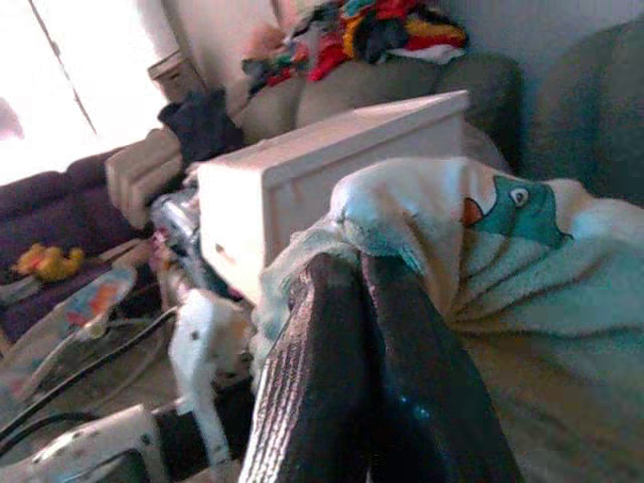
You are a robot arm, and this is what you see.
Find the depth of pixel [501, 116]. Answer in centimeters. Answer in a sentence.
The range from the camera to pixel [501, 116] is 87.3 cm.
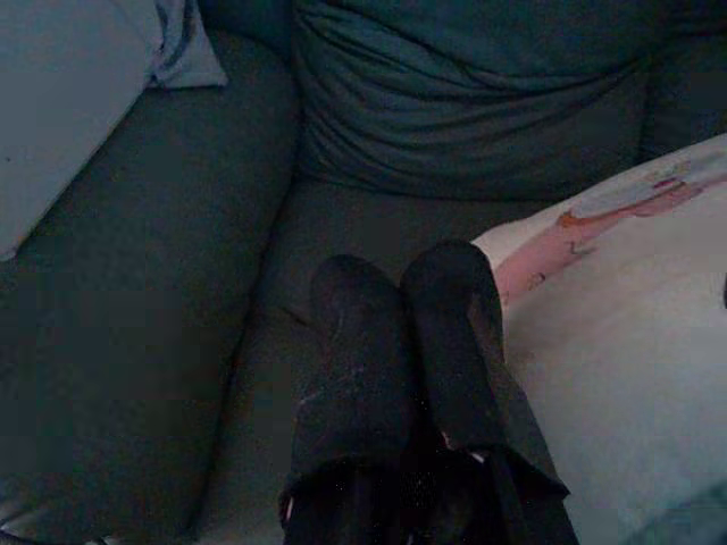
Find the depth of pixel [571, 355]. Answer in centimeters. Answer in a sentence.
The range from the camera to pixel [571, 355] is 8.8 cm.
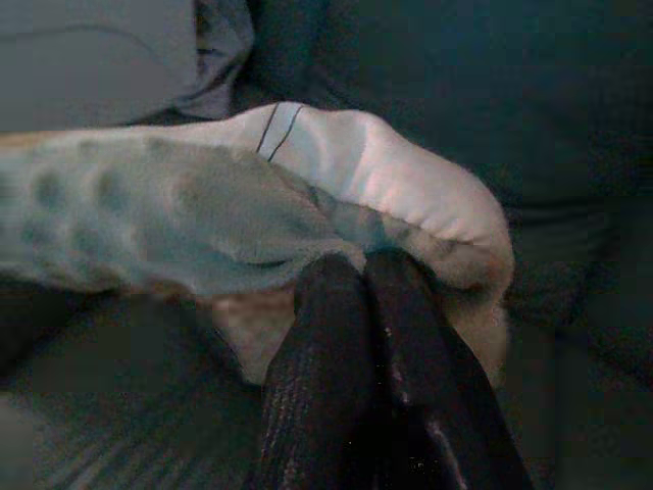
Find the depth of pixel [470, 125]. Answer in centimeters. Answer in a sentence.
The range from the camera to pixel [470, 125] is 52.3 cm.
